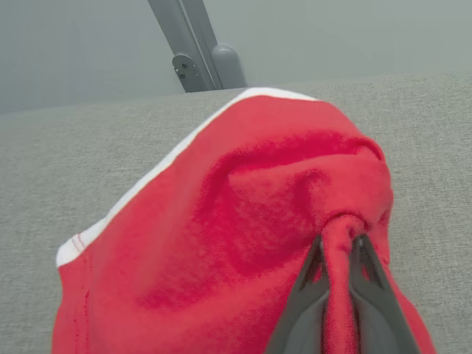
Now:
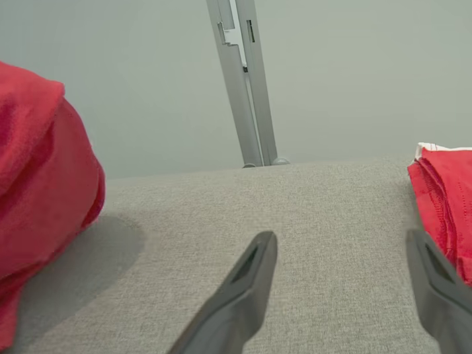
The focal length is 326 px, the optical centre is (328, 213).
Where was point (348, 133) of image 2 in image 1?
[315, 13]
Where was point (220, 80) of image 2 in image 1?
out of view
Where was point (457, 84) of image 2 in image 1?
out of view
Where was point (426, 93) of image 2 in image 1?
out of view
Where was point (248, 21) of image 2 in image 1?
out of view
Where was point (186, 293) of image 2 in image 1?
out of view
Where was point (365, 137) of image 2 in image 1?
[339, 19]
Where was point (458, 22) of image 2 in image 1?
out of view
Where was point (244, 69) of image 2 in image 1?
out of view
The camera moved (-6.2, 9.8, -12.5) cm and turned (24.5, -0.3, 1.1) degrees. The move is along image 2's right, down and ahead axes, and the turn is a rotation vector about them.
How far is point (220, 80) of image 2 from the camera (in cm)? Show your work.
Same point in image 1: out of view, so can't triangulate
Depth by eye ≈ 60.9 cm
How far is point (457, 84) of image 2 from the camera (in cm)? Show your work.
Same point in image 1: out of view, so can't triangulate
Depth by eye ≈ 64.5 cm
